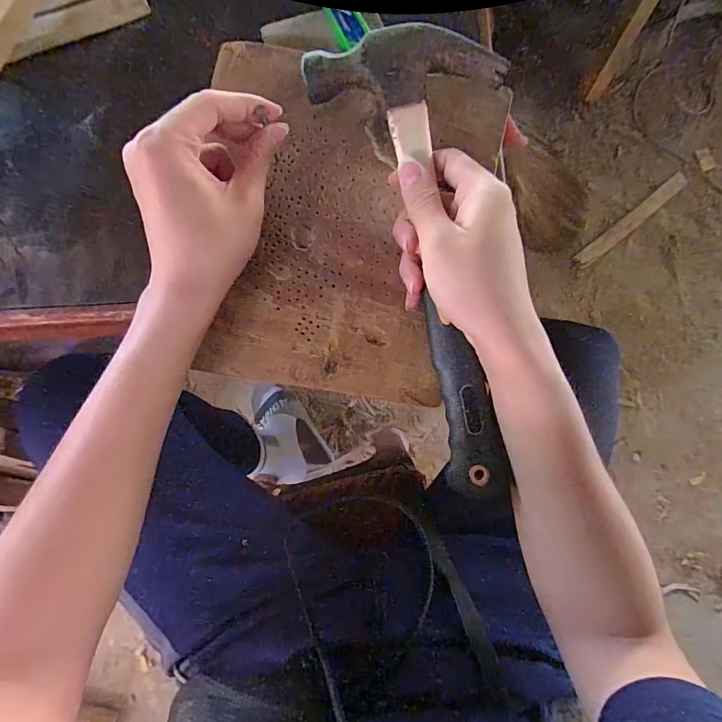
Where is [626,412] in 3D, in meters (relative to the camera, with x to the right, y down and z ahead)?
(0.660, 0.128, 1.029)

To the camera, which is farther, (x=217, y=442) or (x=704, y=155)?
(x=704, y=155)

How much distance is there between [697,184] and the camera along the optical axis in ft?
3.643

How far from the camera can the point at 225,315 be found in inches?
12.01

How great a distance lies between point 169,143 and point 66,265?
0.525 feet

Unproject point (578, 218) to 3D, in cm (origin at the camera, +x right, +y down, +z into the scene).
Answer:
(56.0, -36.7, 107.0)

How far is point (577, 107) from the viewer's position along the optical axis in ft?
3.353

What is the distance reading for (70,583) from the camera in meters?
0.262

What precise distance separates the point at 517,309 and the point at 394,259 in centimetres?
10.7

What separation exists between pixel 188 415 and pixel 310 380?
0.330m

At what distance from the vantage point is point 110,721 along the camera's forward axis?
2.840 ft

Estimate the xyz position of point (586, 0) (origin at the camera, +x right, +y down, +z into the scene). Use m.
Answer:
(0.485, -0.776, 0.893)

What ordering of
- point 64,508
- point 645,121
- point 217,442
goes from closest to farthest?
point 64,508 → point 217,442 → point 645,121

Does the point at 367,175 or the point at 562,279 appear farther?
the point at 562,279

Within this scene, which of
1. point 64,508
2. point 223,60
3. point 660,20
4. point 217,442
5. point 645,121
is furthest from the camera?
point 645,121

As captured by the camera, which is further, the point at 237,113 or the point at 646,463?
the point at 646,463

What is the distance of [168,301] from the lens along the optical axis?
256 mm

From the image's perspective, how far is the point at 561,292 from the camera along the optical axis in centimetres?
105.6

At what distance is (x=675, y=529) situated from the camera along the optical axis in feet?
3.382

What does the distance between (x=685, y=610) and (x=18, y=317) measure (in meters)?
1.440

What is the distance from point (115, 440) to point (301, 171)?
0.231 meters

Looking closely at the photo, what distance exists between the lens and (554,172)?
1072 millimetres

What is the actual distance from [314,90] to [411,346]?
0.613ft
